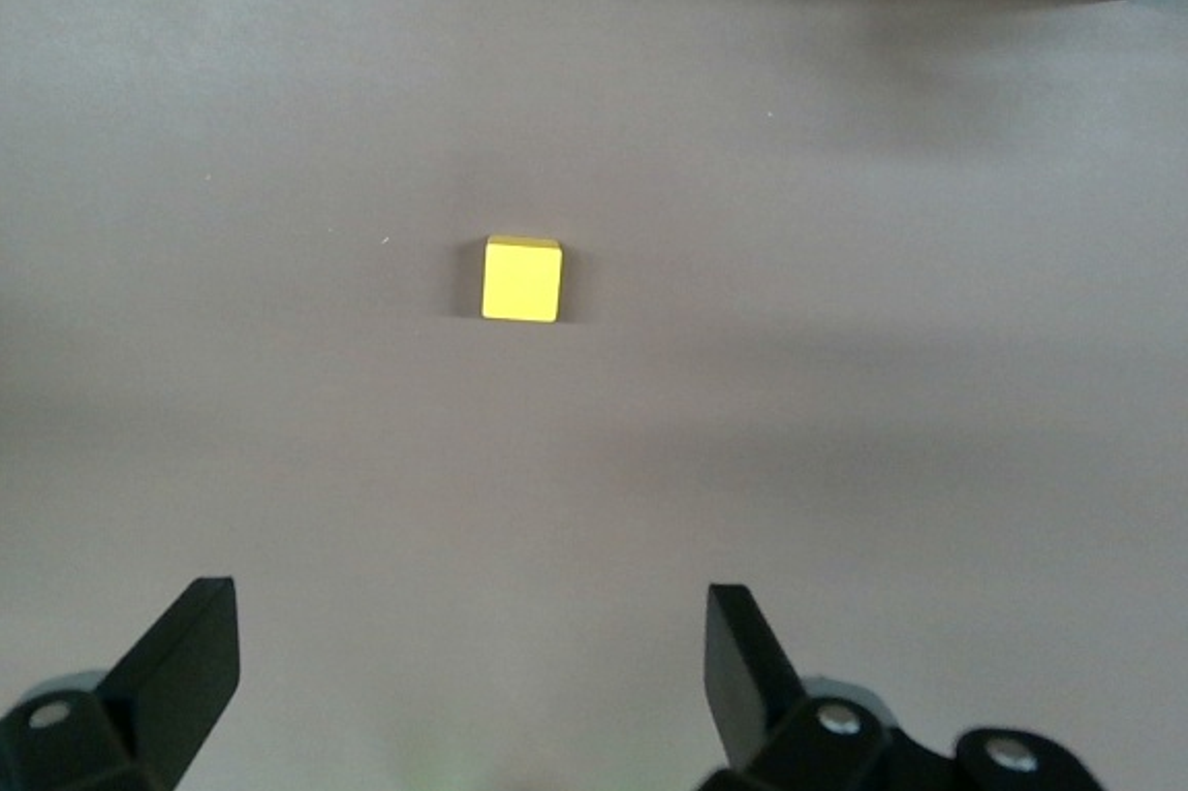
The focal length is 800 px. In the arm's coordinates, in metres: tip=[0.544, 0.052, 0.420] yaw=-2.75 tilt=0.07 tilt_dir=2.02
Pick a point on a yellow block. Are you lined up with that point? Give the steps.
Yellow block: pixel (523, 267)
Where the gripper would land: (507, 296)
Error right in the image ≈ 0.011 m
Error up in the image ≈ 0.019 m
Image right, in the arm's axes = (cos(yaw), sin(yaw)) = (cos(-2.75), sin(-2.75)) = (-0.924, -0.382)
Image up, in the arm's axes = (-sin(yaw), cos(yaw)) = (0.382, -0.924)
Move = error right * image right + error up * image up = 0.011 * (-0.924, -0.382) + 0.019 * (0.382, -0.924) = (-0.003, -0.022) m
Target = tip + move = (0.544, 0.052) + (-0.003, -0.022) = (0.541, 0.030) m
Length of the move = sqrt((-0.003)^2 + (-0.022)^2) = 0.022 m
Lined up (within 0.02 m)? 0.022 >= 0.02, so no
